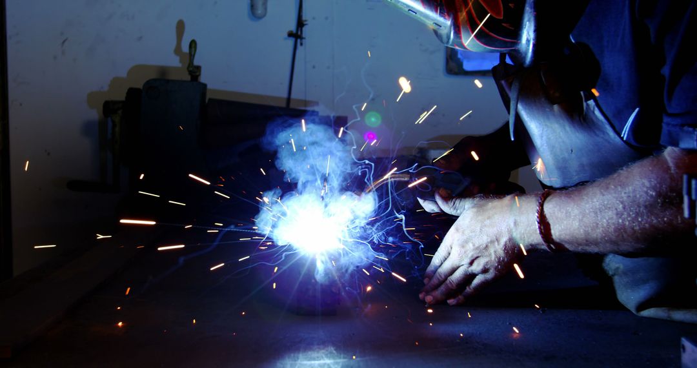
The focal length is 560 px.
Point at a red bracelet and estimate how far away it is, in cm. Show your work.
Pixel: (546, 225)
Opposite edges: (539, 194), (552, 251)
Span in the image = sqrt((552 - 539)^2 + (251 - 194)^2) = 58 px
Real span: about 6.8 cm
Depth = focal length * real span / span in the image = 560 * 6.8 / 58 = 65.7 cm
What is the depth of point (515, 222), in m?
0.683
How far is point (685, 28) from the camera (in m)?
0.550
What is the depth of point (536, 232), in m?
0.664
